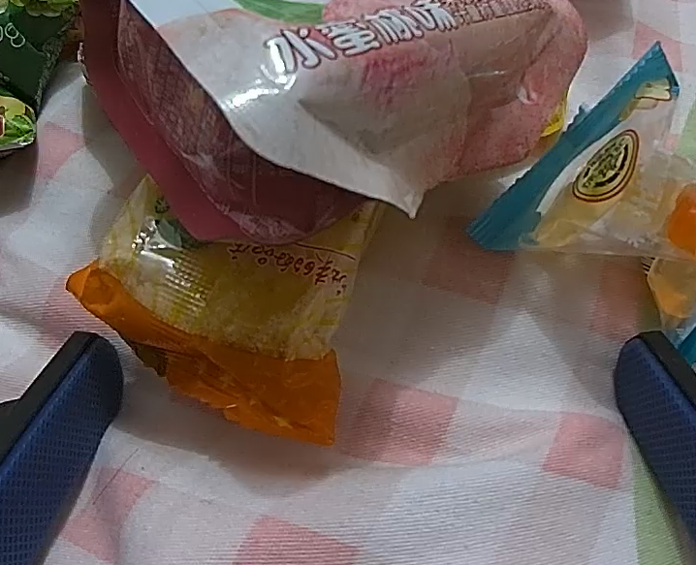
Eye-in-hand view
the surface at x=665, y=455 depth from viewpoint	0.084 metres.
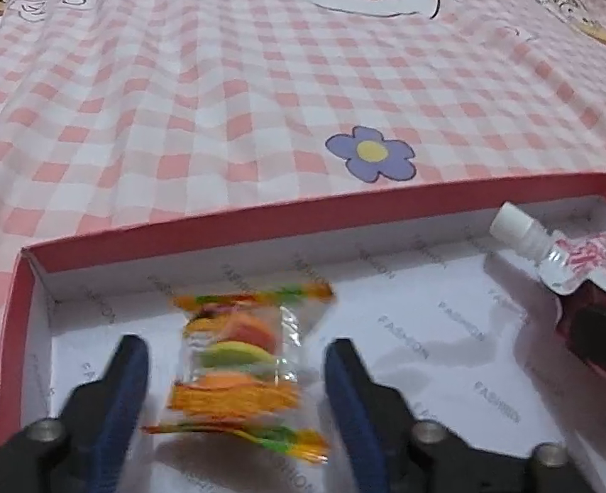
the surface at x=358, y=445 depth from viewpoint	0.086 metres.
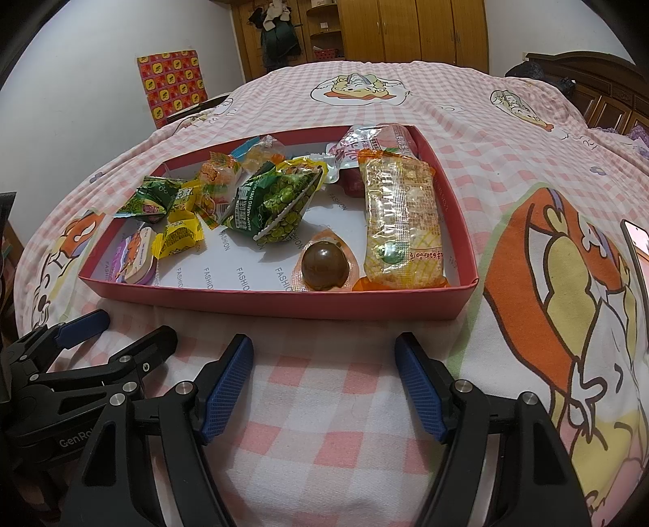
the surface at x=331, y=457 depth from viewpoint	0.078 metres.
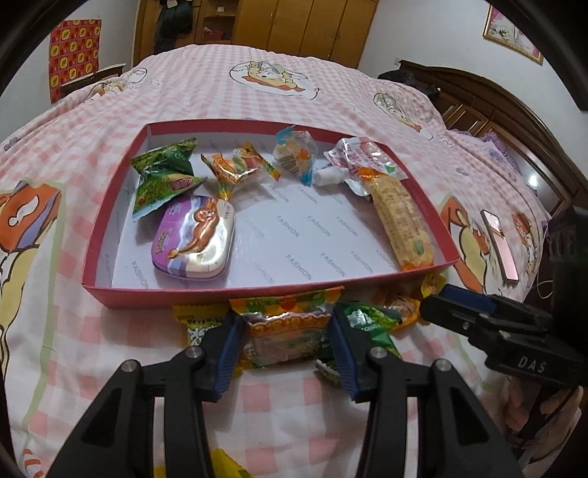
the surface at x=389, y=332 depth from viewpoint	0.138 metres.
